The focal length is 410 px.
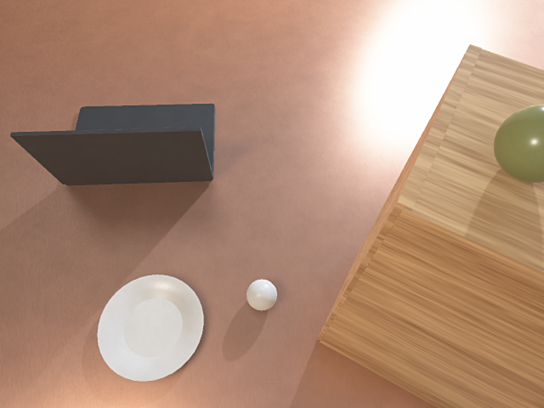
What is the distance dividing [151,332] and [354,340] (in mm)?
369

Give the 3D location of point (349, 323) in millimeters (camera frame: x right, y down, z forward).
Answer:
(110, 169, 577)

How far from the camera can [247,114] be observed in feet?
3.324

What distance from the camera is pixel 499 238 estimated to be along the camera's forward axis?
0.961 feet

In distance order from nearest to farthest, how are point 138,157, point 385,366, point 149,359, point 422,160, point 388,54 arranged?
point 422,160 < point 385,366 < point 149,359 < point 138,157 < point 388,54

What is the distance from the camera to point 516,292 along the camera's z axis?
31.5 cm

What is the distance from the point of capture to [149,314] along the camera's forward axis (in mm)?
764

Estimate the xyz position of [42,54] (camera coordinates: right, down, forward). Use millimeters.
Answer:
(-619, -403, 1101)

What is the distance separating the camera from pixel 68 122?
989mm

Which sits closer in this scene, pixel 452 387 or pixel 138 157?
pixel 452 387

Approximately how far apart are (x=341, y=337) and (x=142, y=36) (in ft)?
3.164

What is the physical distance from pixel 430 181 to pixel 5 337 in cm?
78.8

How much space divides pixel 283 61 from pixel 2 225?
0.778 meters

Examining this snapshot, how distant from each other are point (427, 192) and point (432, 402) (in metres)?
0.537

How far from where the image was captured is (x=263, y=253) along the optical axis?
0.833 metres

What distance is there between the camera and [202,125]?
38.50 inches

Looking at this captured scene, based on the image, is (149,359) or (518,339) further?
(149,359)

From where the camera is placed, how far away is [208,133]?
0.966m

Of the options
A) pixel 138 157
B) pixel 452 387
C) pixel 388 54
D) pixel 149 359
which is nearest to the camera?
pixel 452 387

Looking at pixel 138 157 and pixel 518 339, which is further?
pixel 138 157

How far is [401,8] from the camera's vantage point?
4.023 ft

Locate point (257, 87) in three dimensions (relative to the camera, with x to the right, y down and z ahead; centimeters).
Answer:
(-3.6, -30.3, 105.9)

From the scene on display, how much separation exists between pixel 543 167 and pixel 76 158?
0.765m
